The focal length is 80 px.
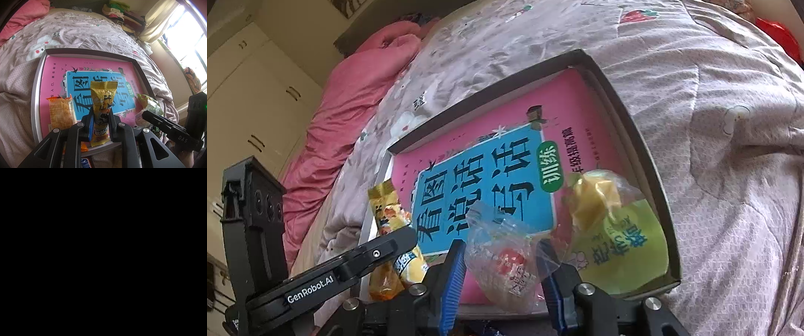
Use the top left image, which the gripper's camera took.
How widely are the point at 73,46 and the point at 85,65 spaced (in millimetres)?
102

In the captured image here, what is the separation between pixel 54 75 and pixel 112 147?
181 millimetres

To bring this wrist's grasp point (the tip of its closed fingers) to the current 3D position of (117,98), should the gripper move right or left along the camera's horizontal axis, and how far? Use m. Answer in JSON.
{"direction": "right", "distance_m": 0.037}

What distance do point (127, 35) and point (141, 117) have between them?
78.8cm

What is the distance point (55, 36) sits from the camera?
21.5 centimetres

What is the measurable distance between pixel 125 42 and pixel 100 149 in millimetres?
561

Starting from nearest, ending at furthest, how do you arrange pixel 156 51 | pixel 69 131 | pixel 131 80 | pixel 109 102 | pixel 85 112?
pixel 69 131, pixel 109 102, pixel 85 112, pixel 131 80, pixel 156 51

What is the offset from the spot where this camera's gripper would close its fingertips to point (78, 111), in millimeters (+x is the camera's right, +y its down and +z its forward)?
(-44, 9, 11)

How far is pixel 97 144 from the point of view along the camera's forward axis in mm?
113

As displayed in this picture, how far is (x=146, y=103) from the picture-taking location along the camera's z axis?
187 mm

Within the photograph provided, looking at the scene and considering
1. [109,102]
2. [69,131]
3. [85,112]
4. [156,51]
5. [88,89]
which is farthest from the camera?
[156,51]

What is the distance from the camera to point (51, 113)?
100 millimetres

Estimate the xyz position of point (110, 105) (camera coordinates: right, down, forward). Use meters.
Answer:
(0.012, 0.022, 0.101)

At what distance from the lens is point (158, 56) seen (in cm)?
129.3

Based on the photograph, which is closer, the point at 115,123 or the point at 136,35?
the point at 115,123

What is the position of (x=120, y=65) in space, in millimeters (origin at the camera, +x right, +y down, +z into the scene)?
(61, -76, 254)

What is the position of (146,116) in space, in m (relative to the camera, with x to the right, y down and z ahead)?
(0.083, 0.052, 0.126)

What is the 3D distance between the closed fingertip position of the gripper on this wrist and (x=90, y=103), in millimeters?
36

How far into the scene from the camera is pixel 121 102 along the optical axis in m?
0.19

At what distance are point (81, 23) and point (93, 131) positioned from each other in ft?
1.93

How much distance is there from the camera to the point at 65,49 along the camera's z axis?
17.2 centimetres

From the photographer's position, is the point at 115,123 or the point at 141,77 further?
the point at 141,77

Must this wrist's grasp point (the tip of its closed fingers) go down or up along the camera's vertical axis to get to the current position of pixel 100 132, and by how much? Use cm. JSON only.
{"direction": "down", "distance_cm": 3.0}

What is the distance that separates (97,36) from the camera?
348 millimetres

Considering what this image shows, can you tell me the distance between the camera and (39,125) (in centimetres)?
9.6

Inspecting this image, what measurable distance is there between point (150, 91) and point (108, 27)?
0.61m

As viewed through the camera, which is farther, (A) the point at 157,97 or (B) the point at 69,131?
(A) the point at 157,97
